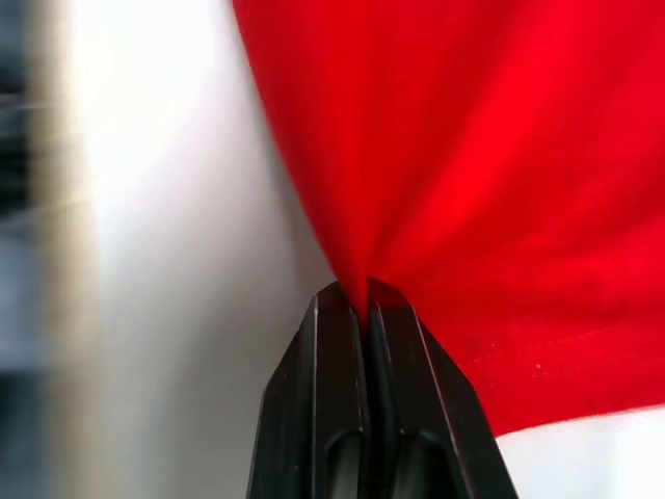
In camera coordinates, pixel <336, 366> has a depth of sixty-two millimetres.
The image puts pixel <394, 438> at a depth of fifty-eight millimetres.
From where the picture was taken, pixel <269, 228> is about one hundred millimetres away.
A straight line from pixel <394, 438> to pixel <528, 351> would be sixty millimetres long.
